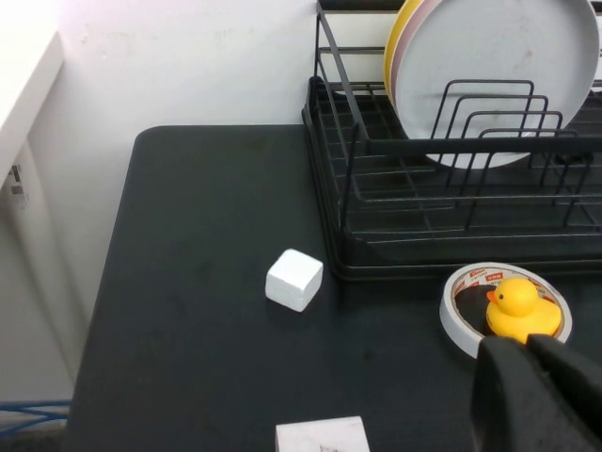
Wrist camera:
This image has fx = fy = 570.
> I'd like the distance from the camera to the spot at pixel (x=311, y=437). Use mm.
around 350mm
> What's the depth of the spot at pixel (x=300, y=137) in this frame in mm?
around 690mm
> Which is farther from the spot the photo was taken from, the spot at pixel (x=570, y=283) or the spot at pixel (x=249, y=25)?
the spot at pixel (x=249, y=25)
